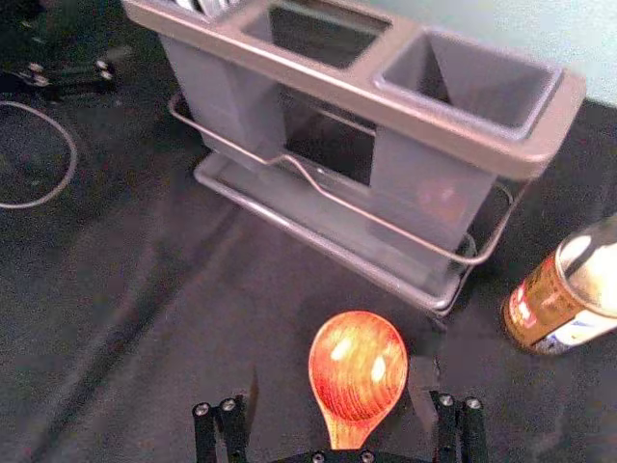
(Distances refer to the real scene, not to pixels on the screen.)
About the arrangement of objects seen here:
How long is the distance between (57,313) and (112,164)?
0.15m

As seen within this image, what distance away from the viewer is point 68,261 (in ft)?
1.03

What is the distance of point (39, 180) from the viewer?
0.36 meters

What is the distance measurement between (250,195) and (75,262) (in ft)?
0.51

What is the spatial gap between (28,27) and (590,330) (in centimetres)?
43.2

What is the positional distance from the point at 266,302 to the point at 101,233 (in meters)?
0.16

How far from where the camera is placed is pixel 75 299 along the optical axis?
29.9 cm

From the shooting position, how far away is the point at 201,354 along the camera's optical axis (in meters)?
0.28

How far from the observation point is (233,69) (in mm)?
221

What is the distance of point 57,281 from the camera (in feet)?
1.01

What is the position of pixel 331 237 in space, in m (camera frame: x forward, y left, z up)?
(0.303, -0.018, -0.004)

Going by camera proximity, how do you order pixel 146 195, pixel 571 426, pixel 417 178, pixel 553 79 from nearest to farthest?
pixel 553 79 < pixel 417 178 < pixel 571 426 < pixel 146 195

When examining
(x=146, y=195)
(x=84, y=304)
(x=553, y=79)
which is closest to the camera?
(x=553, y=79)

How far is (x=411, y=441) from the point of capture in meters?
0.24

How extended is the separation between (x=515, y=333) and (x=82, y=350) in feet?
1.00

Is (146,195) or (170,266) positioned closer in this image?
(170,266)

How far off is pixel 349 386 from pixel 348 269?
0.09 m

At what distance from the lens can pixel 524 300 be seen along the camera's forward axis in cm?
23.1

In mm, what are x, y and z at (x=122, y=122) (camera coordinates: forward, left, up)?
(391, 192, 113)

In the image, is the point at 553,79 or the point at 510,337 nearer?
the point at 553,79

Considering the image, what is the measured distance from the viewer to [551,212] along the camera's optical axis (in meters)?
0.31

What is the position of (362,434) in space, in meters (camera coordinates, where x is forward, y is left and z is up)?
(0.230, -0.033, -0.123)

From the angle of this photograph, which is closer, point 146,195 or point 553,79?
point 553,79
